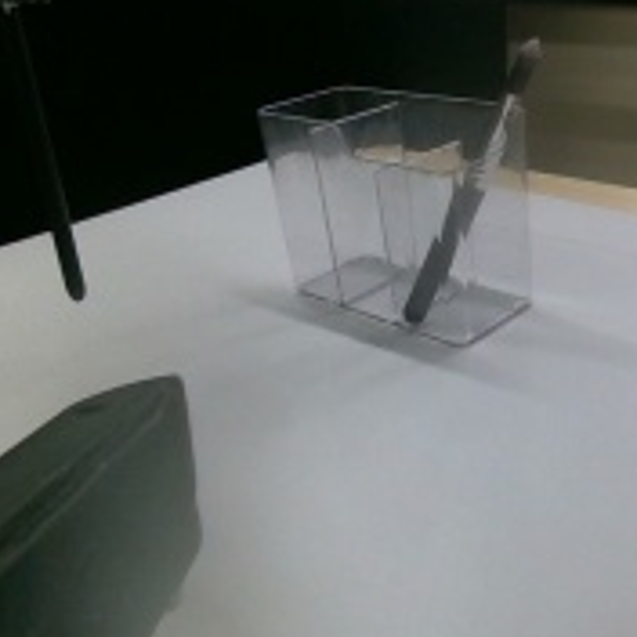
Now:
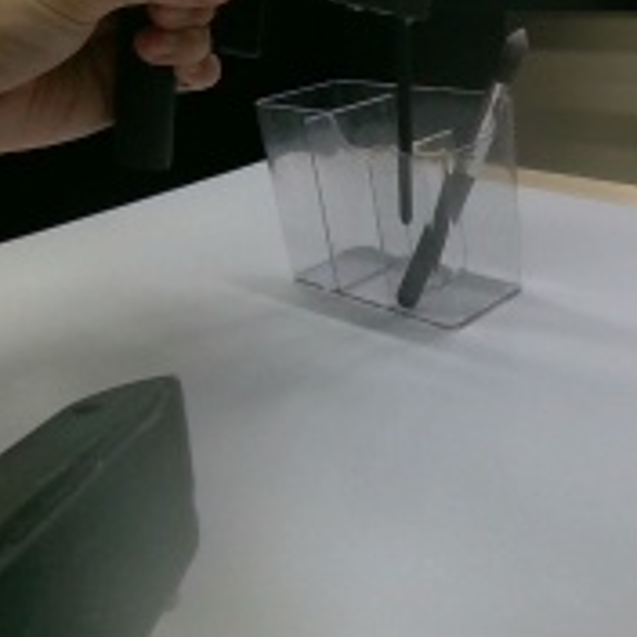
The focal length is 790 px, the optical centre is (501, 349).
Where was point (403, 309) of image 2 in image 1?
[409, 325]
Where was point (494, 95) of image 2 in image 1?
[505, 107]
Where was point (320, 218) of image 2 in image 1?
[325, 230]
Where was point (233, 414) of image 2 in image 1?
[238, 435]
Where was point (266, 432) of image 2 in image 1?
[271, 455]
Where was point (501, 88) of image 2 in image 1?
[513, 99]
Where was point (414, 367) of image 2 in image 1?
[422, 386]
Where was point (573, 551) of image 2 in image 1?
[589, 588]
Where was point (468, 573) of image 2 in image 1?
[482, 611]
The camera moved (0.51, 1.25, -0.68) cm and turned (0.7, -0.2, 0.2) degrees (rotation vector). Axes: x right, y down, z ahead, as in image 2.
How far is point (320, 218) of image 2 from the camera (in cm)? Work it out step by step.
In image 1: (325, 230)
Lens distortion: small
Corrected for the turn = (325, 230) rotated by (-0.7, 0.2, -0.2) degrees = (328, 241)
Disparity in y = 241 − 218 = 23 px
Pixels from centre = 241 − 349 = -108 px
Depth = (focal length × move down − pixels from centre × move ahead) / disparity = (790 × 1.25 − (-108) × (-0.68)) / 23 = (987.5 − 73.44) / 23 = 914.06 / 23 = 39.7 cm
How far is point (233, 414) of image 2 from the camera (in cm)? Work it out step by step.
In image 1: (238, 435)
Lens distortion: small
Corrected for the turn = (238, 435) rotated by (-0.7, 0.2, -0.2) degrees = (241, 446)
Disparity in y = 446 − 414 = 32 px
Pixels from centre = 446 − 349 = 97 px
Depth = (focal length × move down − pixels from centre × move ahead) / disparity = (790 × 1.25 − 97 × (-0.68)) / 32 = (987.5 − (-65.96)) / 32 = 1053.46 / 32 = 32.9 cm
